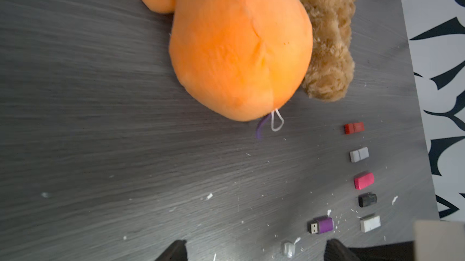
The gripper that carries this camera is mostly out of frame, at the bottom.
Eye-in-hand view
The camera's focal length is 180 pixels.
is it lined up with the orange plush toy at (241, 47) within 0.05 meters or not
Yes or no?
No.
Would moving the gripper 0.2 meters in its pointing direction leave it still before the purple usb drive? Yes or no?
No.
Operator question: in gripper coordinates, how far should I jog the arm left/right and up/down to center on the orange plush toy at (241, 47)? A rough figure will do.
Move the gripper 0.01 meters to the left and 0.09 meters up.
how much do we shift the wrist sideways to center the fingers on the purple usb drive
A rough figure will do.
From here, 0.09 meters to the right.
